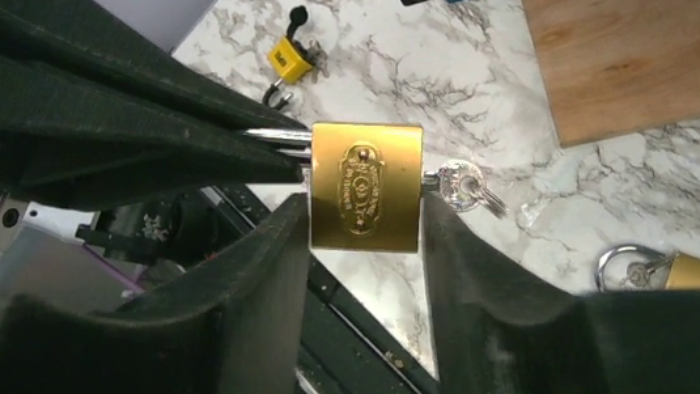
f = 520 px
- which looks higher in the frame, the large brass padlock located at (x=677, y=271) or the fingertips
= the fingertips
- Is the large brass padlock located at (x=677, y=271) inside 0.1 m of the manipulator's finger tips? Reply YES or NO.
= NO
